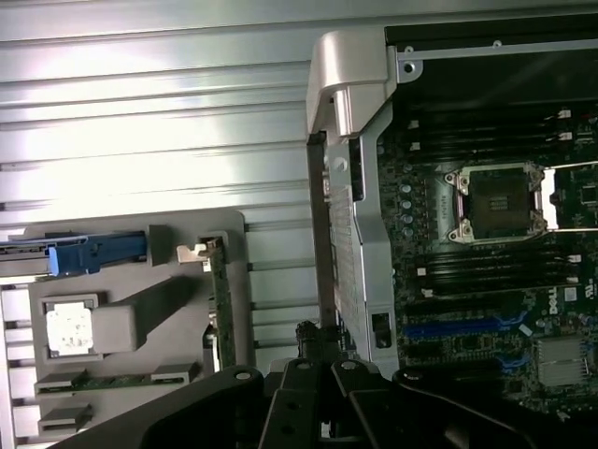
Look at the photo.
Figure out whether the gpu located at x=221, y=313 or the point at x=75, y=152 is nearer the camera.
The gpu located at x=221, y=313

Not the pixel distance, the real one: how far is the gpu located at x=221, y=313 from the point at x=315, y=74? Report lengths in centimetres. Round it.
20 centimetres

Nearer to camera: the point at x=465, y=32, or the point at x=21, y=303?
The point at x=465, y=32

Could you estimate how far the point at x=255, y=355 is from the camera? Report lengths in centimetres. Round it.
37 centimetres

